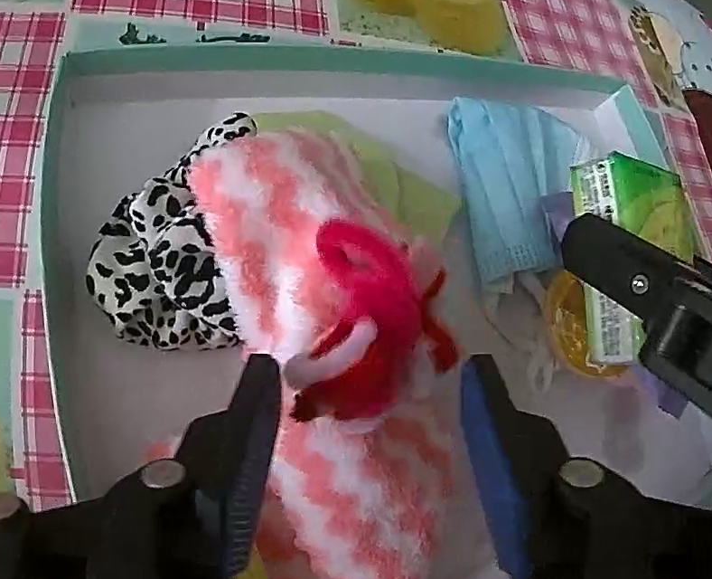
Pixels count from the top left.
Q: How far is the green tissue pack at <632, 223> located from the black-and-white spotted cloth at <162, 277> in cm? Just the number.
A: 13.4
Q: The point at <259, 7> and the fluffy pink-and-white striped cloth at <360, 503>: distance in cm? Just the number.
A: 21.2
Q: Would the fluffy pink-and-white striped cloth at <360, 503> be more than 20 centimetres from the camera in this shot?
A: No.
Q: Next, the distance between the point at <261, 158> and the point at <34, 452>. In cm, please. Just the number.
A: 11.8
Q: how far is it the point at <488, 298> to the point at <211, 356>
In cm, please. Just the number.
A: 11.3
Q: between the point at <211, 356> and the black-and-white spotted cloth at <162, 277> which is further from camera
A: point at <211, 356>
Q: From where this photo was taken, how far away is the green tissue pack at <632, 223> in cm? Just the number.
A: 14.7
